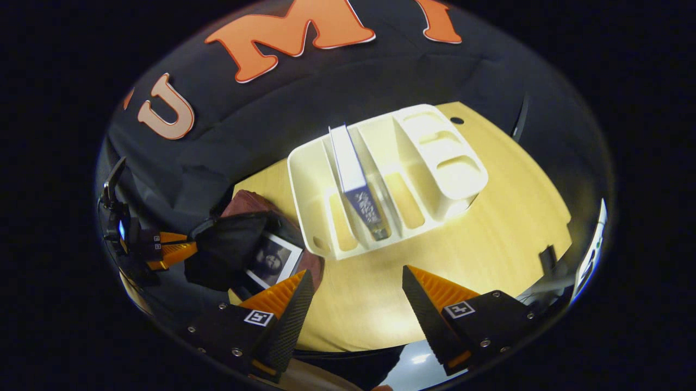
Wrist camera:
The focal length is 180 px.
1. Compute the depth of the spot at pixel (x=239, y=182) in camera coordinates. Answer in inches. Reply in plain English.
27 inches.
2. What's the camera depth reading for the spot at pixel (x=341, y=102), in inches? Reply in plain English.
The depth is 18 inches.
3. farther from camera: the spot at pixel (x=470, y=198) or the spot at pixel (x=325, y=113)? Reply in plain English.
The spot at pixel (x=325, y=113) is the more distant one.
4. The spot at pixel (x=421, y=131) to the spot at pixel (x=381, y=196), how far, in inches? Reply in plain English.
It comes to 8 inches.
5. At what distance from the camera does the spot at pixel (x=381, y=196) appear, in inches? Reply in plain English.
17 inches from the camera.
6. Work out how far the spot at pixel (x=321, y=324) is from the camera's viewpoint. Answer in inches. Reply in plain English.
That's 13 inches.
7. Estimate how far from the lens the spot at pixel (x=421, y=131) is. Answer in inches. Reply in plain English.
I'd say 12 inches.
